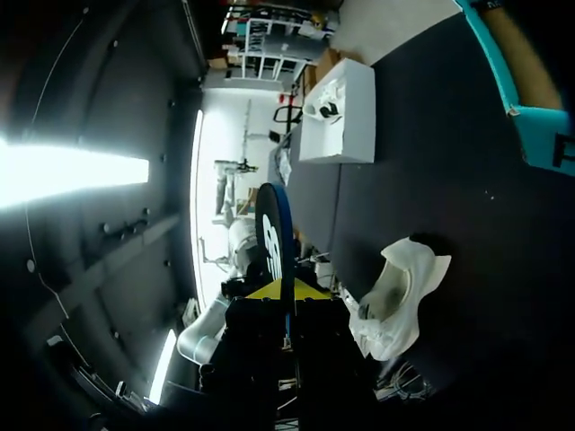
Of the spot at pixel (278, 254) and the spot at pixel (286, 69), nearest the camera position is the spot at pixel (278, 254).
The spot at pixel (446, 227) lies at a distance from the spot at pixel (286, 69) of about 211 inches.
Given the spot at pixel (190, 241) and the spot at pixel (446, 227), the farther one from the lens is the spot at pixel (190, 241).
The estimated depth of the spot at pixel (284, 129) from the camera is 188 inches.
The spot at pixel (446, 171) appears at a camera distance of 9 inches.
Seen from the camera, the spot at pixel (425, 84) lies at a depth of 9 inches.
